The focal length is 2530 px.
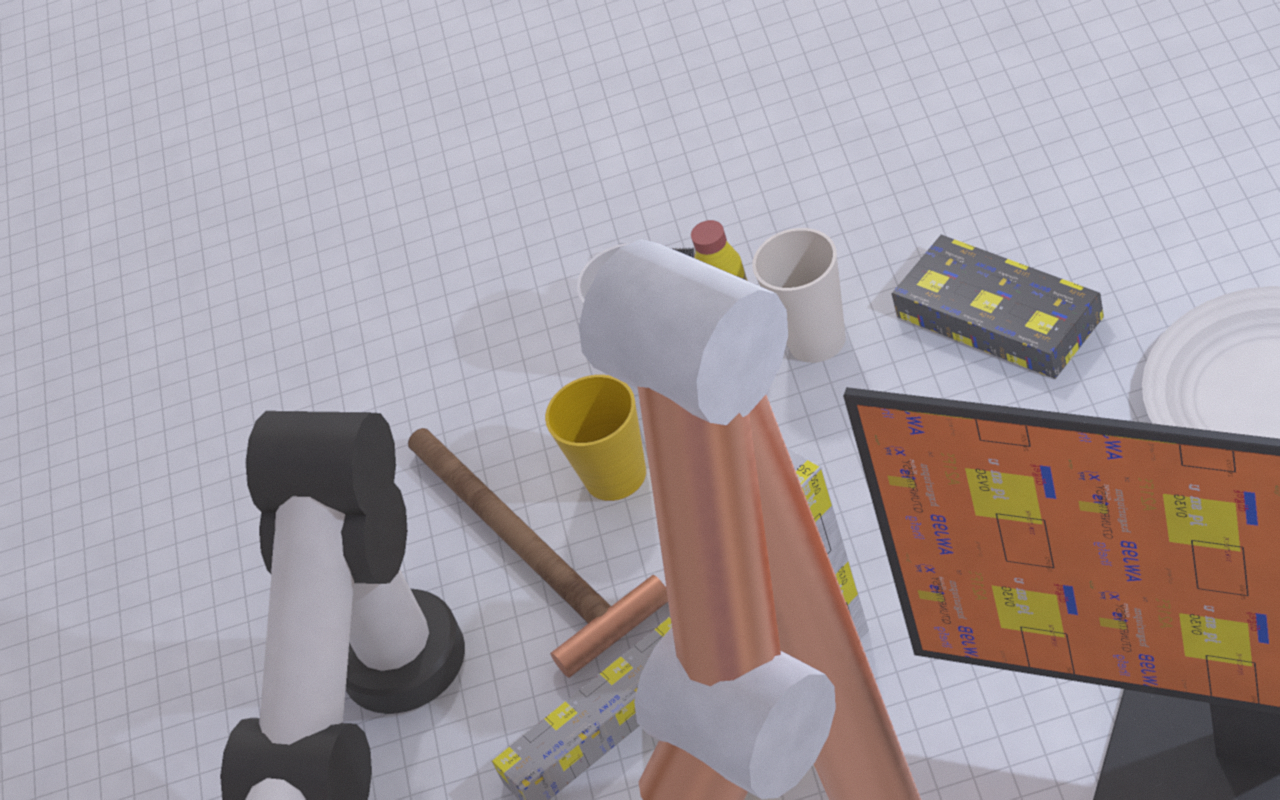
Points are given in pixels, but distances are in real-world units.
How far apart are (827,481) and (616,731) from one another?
303mm

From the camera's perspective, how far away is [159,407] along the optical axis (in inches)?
96.71

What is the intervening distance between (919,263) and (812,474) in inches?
16.93

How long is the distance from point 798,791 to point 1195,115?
31.36 inches

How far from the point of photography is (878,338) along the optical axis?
7.521ft

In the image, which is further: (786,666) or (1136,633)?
(1136,633)

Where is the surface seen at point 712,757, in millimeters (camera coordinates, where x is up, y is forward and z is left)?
(-190, 1346, -39)

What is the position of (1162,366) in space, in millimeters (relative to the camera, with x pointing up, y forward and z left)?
(29, 2168, -447)

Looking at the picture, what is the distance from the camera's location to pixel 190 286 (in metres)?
2.560

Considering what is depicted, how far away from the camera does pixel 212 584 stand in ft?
7.514

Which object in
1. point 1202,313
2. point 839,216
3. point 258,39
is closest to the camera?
point 1202,313

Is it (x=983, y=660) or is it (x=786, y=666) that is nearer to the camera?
(x=786, y=666)

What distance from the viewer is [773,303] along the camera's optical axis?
1.300 m

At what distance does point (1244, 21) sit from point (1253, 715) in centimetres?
84.9

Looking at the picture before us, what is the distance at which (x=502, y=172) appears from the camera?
2560mm

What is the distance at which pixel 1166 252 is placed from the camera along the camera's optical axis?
2.277 metres

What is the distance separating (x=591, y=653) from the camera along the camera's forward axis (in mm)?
2117
